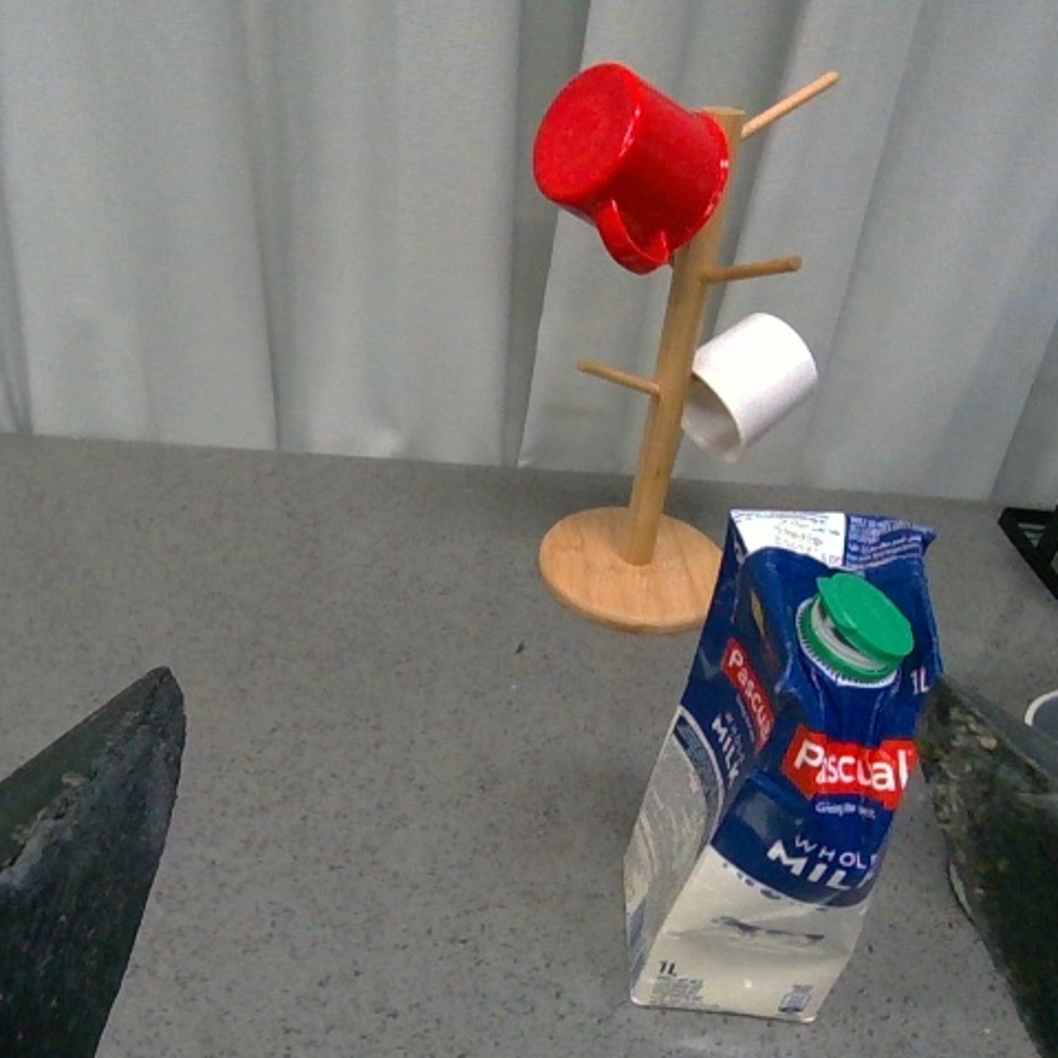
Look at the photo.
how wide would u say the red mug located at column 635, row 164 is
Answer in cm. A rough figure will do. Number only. 7
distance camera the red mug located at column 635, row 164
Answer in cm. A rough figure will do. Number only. 39
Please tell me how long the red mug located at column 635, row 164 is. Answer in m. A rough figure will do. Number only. 0.09
